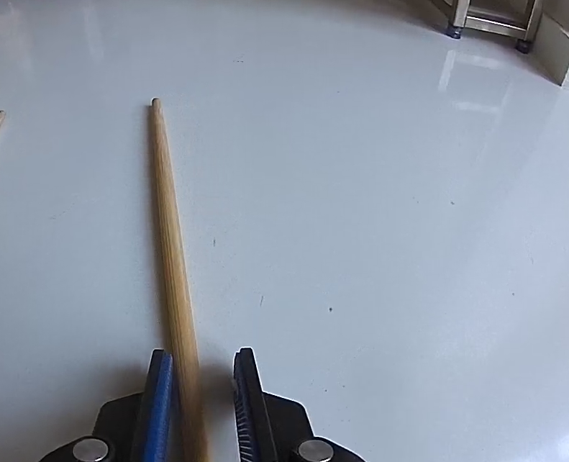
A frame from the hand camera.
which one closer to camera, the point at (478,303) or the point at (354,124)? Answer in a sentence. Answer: Looking at the point at (478,303) and the point at (354,124), the camera sits closer to the point at (478,303).
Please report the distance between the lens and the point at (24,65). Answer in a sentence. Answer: By my estimate, the point at (24,65) is 24.1 cm from the camera.
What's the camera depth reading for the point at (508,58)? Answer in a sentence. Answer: The distance between the lens and the point at (508,58) is 29.9 cm.
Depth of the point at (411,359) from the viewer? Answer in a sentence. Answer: The point at (411,359) is at a depth of 13.7 cm.
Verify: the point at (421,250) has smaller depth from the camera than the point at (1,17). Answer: Yes.
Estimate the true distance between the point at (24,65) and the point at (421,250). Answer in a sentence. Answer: The straight-line distance between the point at (24,65) and the point at (421,250) is 26.2 cm.
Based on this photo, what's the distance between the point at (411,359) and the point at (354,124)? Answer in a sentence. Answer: A straight line from the point at (411,359) to the point at (354,124) would be 12.1 cm long.
